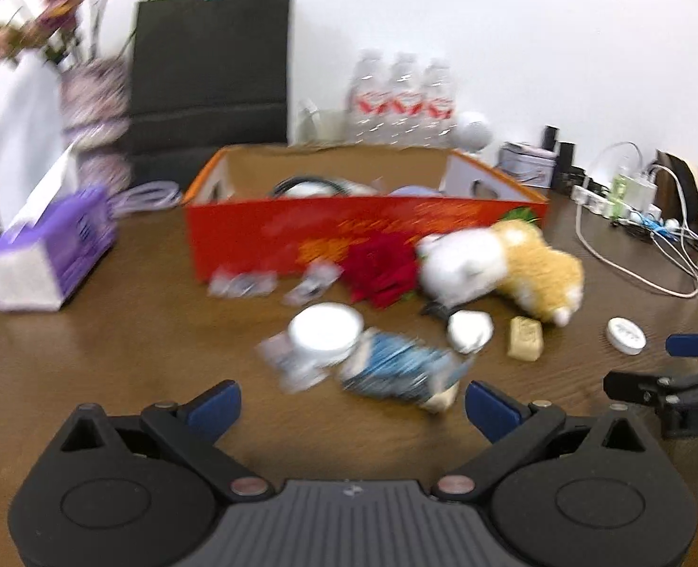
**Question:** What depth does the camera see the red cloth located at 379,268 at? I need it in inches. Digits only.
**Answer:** 10.1

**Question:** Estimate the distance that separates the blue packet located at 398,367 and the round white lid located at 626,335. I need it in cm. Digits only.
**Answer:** 21.3

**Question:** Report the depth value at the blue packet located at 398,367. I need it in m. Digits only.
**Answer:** 0.182

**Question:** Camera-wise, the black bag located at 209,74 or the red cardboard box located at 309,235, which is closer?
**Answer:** red cardboard box

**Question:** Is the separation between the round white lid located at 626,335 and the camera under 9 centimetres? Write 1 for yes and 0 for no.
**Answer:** 0

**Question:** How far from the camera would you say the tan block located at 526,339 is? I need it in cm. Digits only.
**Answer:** 21.9

